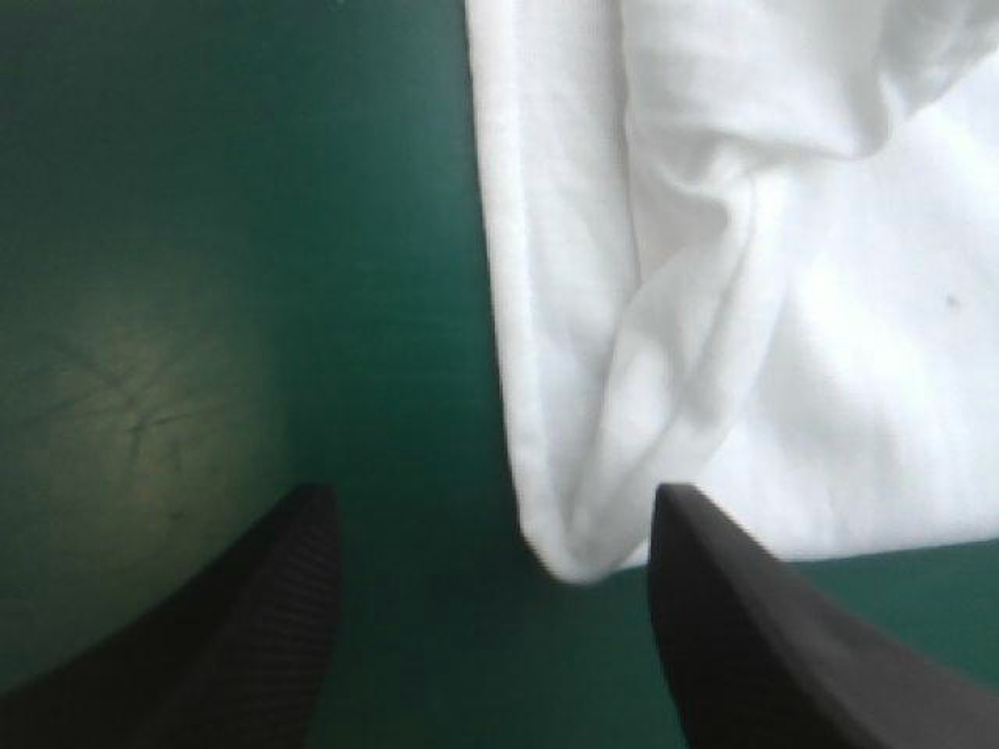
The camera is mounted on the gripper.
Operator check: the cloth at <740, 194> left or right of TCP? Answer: Right.
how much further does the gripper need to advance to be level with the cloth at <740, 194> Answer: 1.5 inches.
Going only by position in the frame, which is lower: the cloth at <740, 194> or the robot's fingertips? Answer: The robot's fingertips.
